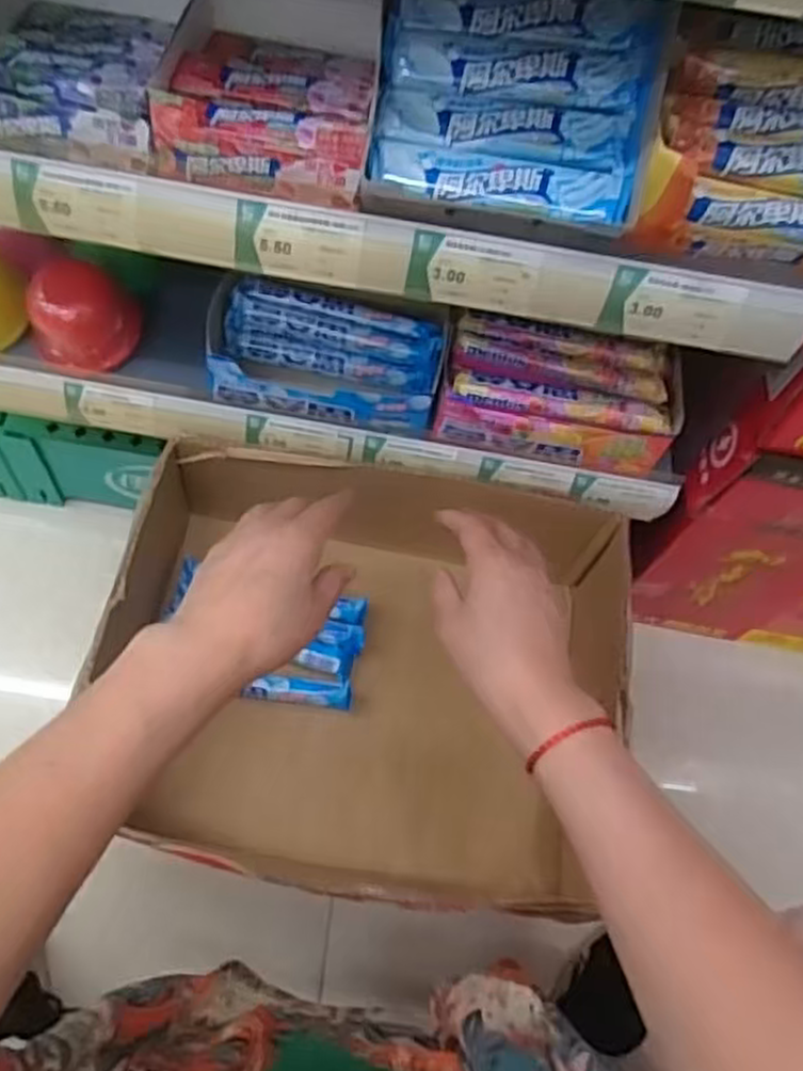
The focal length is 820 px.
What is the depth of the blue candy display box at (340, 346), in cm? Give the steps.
Edge pixels: (205, 330), (441, 377)
True size ≈ 18.3 cm
Apparent size = √((441 − 205)² + (377 − 330)²) = 241 px
Depth = focal length × true size / apparent size = 820 × 18.3 / 241 = 62.3 cm
